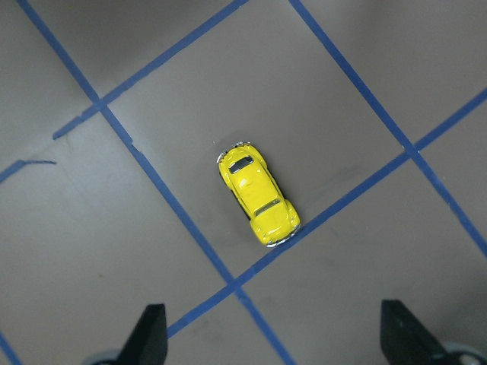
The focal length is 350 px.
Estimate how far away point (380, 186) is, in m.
0.360
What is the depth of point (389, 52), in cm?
36.5
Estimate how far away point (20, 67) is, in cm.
36.1
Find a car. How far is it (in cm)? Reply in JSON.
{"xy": [271, 213], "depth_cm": 33.6}
